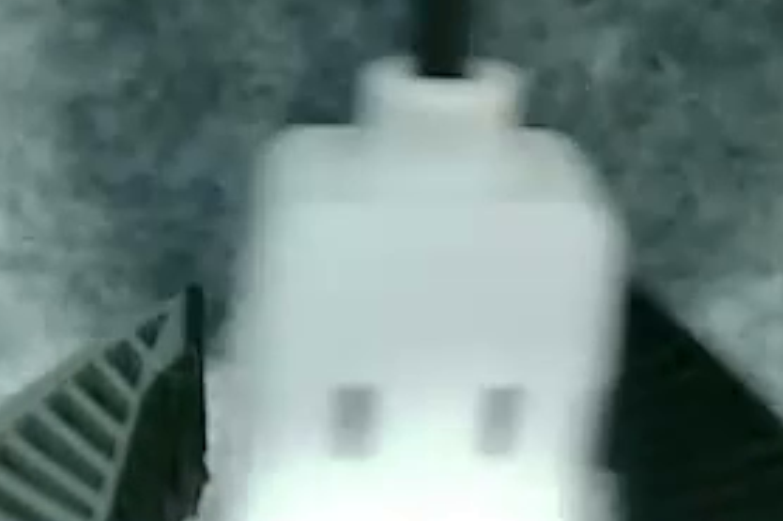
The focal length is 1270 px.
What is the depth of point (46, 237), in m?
0.116
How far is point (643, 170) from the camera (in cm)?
11.7
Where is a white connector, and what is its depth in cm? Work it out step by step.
Position in the image: (435, 260)
Edges: (241, 369), (604, 388)
Span in the image = √((604 - 241)² + (388 - 369)²) = 363 px
Physical span ≈ 2.9 cm
Depth = focal length × physical span / span in the image = 1270 × 2.9 / 363 = 10.1 cm
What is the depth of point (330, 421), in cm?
10.4
